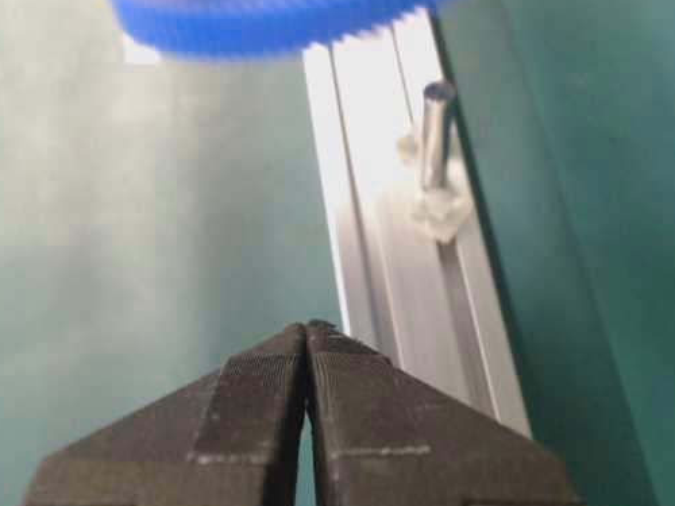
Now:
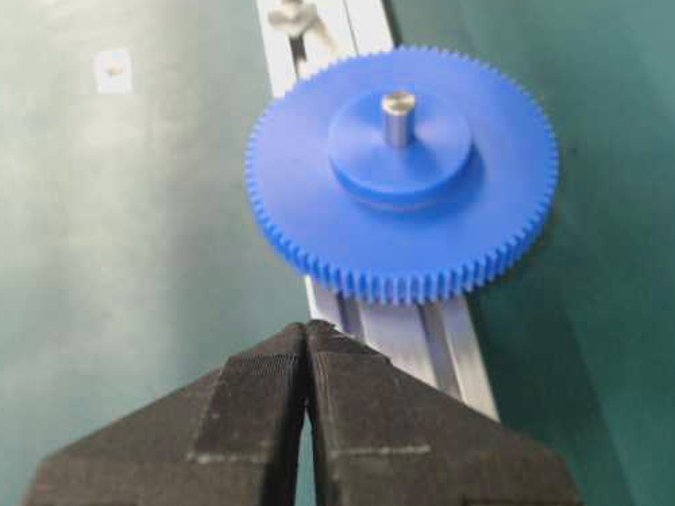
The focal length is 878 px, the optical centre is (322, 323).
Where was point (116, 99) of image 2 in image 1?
[144, 70]
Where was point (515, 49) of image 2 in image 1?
[554, 30]
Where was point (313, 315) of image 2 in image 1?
[341, 303]
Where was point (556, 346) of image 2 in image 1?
[590, 340]
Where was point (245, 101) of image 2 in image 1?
[276, 77]
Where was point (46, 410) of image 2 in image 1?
[72, 390]
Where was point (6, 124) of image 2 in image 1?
[31, 94]
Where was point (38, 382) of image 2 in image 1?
[64, 361]
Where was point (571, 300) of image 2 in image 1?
[606, 294]
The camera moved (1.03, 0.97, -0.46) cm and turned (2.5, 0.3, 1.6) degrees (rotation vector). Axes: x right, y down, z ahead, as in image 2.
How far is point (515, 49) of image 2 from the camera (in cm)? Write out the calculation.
In image 1: (554, 30)
Lens distortion: small
Corrected for the turn = (554, 30) rotated by (-2.5, -0.3, -1.6) degrees = (538, 66)
Shift in x = 538 - 515 = 23 px
Pixels from centre = 538 - 322 = 216 px
Depth = (focal length * move right - pixels from centre * move ahead) / shift = (878 * 1.03 - 216 * (-0.46)) / 23 = (904.34 - (-99.36)) / 23 = 1003.7 / 23 = 43.6 cm
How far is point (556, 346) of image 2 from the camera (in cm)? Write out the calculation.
In image 1: (590, 340)
Lens distortion: small
Corrected for the turn = (590, 340) rotated by (-2.5, -0.3, -1.6) degrees = (586, 371)
Shift in x = 586 - 556 = 30 px
Pixels from centre = 586 - 322 = 264 px
Depth = (focal length * move right - pixels from centre * move ahead) / shift = (878 * 1.03 - 264 * (-0.46)) / 30 = (904.34 - (-121.44)) / 30 = 1025.78 / 30 = 34.2 cm
